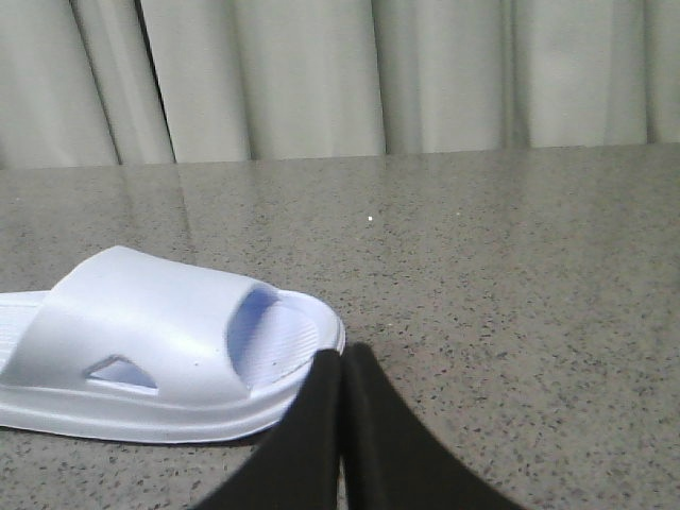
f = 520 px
### What depth would a depth sensor at the camera report for pixel column 432, row 264?
(A) 353 mm
(B) 684 mm
(C) 1328 mm
(D) 2576 mm
A

### pixel column 515, row 294 vs pixel column 292, row 422, which is further away
(A) pixel column 515, row 294
(B) pixel column 292, row 422
A

### Tell me if pixel column 497, row 21 is beyond 200 mm from the camera.
(A) Yes
(B) No
A

### Which lies at the greater depth: pixel column 538, row 476 or pixel column 510, row 230?
(A) pixel column 538, row 476
(B) pixel column 510, row 230
B

### Say the depth of pixel column 225, row 123.
(A) 2876 mm
(B) 628 mm
(C) 1344 mm
(D) 6153 mm
B

### Based on this photo, what's the distance between pixel column 510, row 230 and pixel column 515, row 294?
(A) 194 mm
(B) 50 mm
(C) 25 mm
(D) 99 mm
D

### Distance from pixel column 225, row 123 to pixel column 292, row 422?
(A) 588 mm
(B) 1287 mm
(C) 269 mm
(D) 123 mm
A

### Pixel column 538, row 476 from pixel column 497, row 21, distance?
(A) 505 mm
(B) 1150 mm
(C) 762 mm
(D) 1736 mm
A

